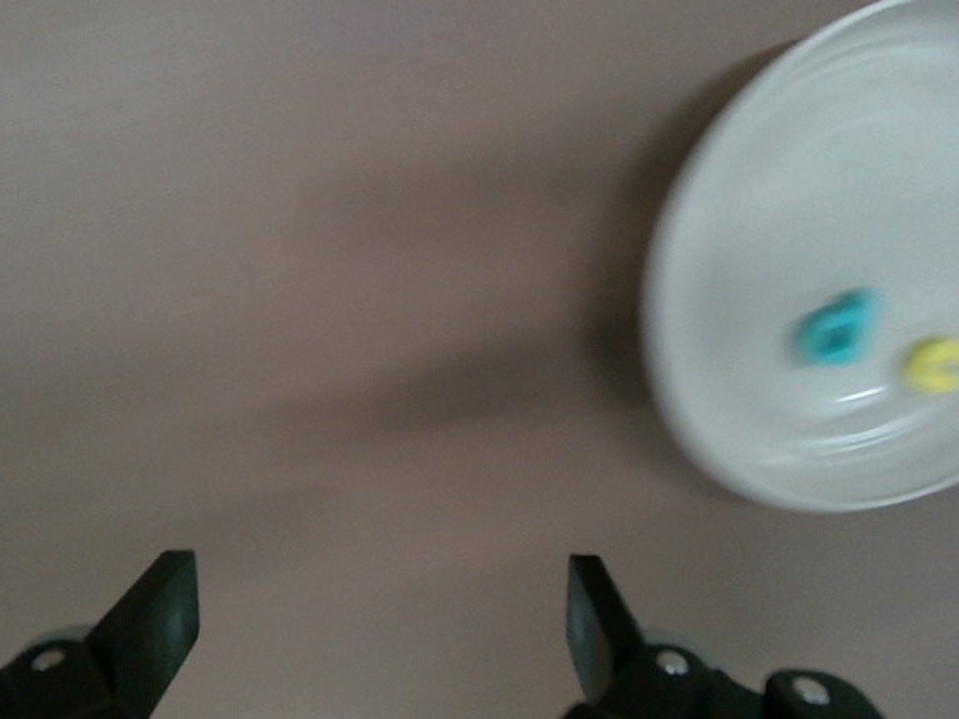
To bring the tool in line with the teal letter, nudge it right.
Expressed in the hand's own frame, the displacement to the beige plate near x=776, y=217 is 144 mm to the right, 95 mm up and 92 mm forward.
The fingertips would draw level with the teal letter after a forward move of 103 mm.
